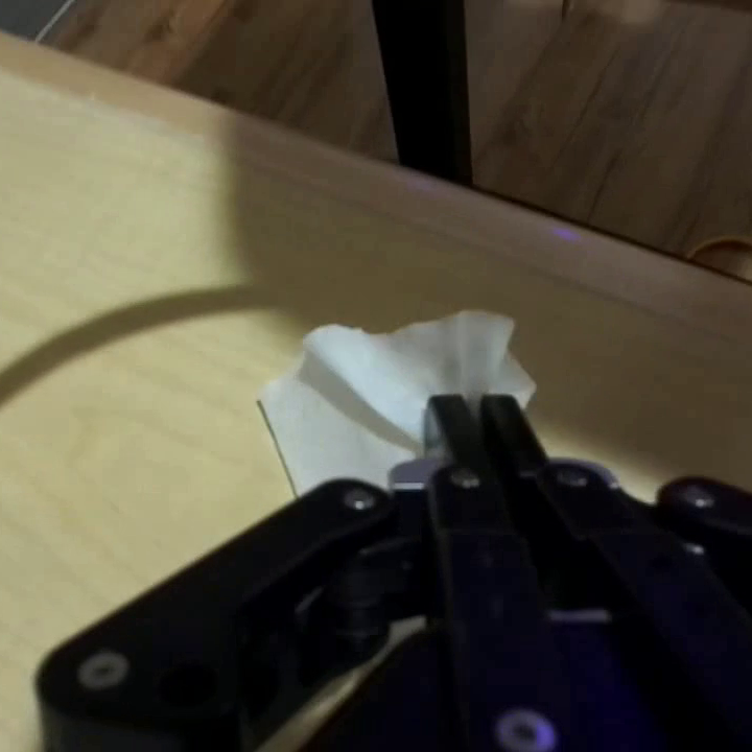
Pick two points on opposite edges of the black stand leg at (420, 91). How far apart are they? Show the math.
Real size: about 8.7 cm
Endpoints: (389, 93), (467, 90)
Size in pixels = sqrt((467 - 389)^2 + (93 - 90)^2) = 78 px
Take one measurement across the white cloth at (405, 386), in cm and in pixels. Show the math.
Real size: about 6.0 cm
Endpoints: (274, 437), (506, 347)
Size in pixels = sqrt((506 - 274)^2 + (437 - 347)^2) = 249 px
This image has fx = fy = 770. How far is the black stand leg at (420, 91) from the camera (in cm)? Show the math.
Distance from the camera = focal length * real size / size in pixels = 770 * 8.7 / 78 = 85.9 cm
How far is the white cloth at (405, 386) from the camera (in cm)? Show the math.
Distance from the camera = focal length * real size / size in pixels = 770 * 6.0 / 249 = 18.6 cm
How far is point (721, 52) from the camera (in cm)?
118.7
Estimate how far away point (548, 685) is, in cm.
7.5
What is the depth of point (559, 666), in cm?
7.7
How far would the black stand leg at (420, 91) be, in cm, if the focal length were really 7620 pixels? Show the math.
Distance from the camera = focal length * real size / size in pixels = 7620 * 8.7 / 78 = 849.9 cm
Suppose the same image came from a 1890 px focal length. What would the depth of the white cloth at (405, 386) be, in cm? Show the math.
Distance from the camera = focal length * real size / size in pixels = 1890 * 6.0 / 249 = 45.5 cm
